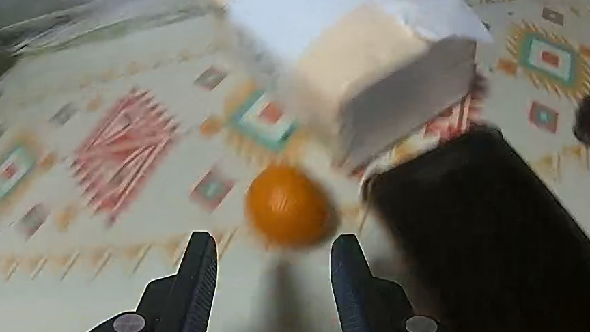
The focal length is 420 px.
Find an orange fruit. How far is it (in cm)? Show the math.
Location: (285, 202)
Edge pixels: (256, 176), (320, 240)
Apparent span = √((320 - 256)² + (240 - 176)²) = 91 px
Real span ≈ 3.5 cm
Depth = focal length · real span / apparent span = 420 · 3.5 / 91 = 16.2 cm
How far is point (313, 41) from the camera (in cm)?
17.7
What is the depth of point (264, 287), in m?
0.167
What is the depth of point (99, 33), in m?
0.333
